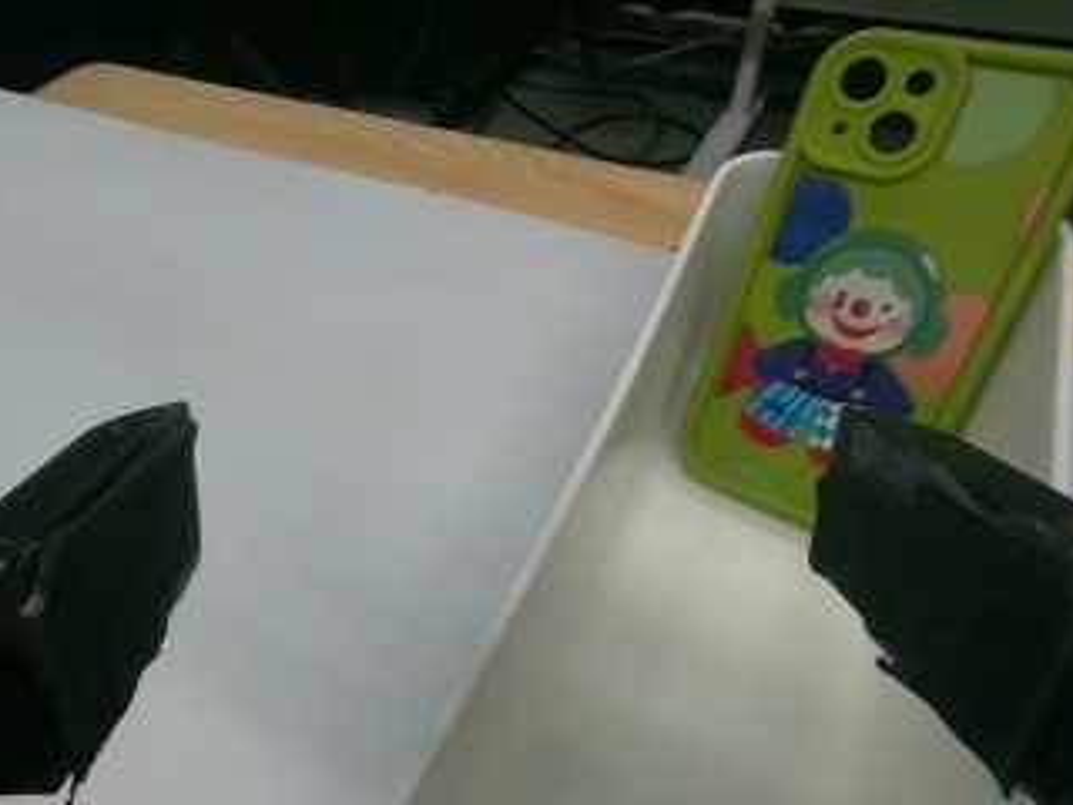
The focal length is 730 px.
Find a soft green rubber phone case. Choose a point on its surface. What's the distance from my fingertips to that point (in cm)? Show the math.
Where the fingertips would meet: at (488, 443), depth ≈ 11.2 cm
Soft green rubber phone case: at (947, 125), depth ≈ 20.8 cm
Ahead = object depth − fingertip depth = 20.8 − 11.2 = 9.6 cm
Right of the fingertips ≈ 14.0 cm
Down from the fingertips ≈ -8.6 cm
Straight-line distance = √(ahead² + right² + down²) = √(9.6² + 14.0² + (-8.6)²) = 19.0 cm
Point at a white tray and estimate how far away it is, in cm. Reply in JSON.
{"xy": [682, 685], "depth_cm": 22.1}
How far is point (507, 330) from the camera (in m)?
0.333
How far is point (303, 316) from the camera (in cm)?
35.2
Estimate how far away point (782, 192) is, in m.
0.233
